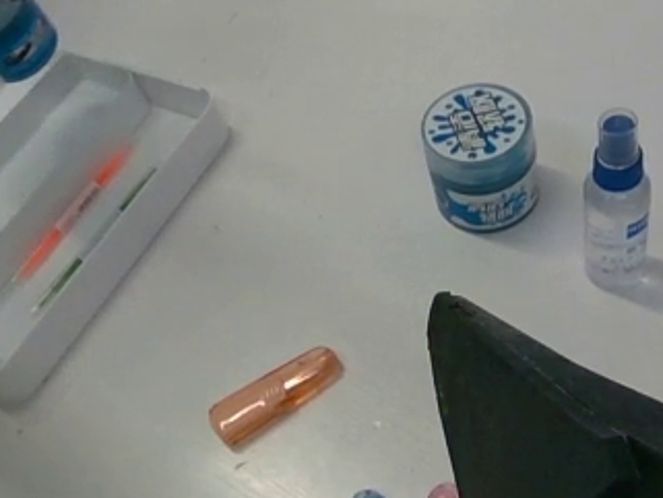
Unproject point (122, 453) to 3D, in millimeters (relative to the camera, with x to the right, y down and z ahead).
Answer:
(-130, 128, 499)

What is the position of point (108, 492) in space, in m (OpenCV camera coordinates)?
(-0.136, 0.148, 0.486)

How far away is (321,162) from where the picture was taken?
1.944ft

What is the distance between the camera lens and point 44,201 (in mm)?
599

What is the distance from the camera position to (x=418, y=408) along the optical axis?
18.62 inches

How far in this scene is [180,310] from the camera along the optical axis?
1.797 feet

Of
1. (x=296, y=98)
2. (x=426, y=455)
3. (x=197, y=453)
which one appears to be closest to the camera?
(x=426, y=455)

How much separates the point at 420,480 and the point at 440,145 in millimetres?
188

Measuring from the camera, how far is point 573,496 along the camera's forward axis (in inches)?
3.61

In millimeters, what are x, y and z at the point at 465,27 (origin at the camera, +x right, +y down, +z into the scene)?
(102, -170, 633)

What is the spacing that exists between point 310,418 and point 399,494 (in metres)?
0.07

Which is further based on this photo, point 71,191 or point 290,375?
point 71,191

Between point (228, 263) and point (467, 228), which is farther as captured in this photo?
point (228, 263)

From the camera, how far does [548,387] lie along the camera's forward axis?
101 mm

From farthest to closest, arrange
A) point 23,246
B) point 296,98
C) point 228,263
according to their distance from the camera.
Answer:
point 296,98
point 23,246
point 228,263

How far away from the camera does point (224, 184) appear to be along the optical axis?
602 millimetres

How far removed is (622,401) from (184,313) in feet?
1.54

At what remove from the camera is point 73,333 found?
1.802ft

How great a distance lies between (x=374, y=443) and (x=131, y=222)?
0.23 metres

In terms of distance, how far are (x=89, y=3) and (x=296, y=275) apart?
1.375ft

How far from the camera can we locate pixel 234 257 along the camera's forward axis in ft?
1.85

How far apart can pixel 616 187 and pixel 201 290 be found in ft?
0.90
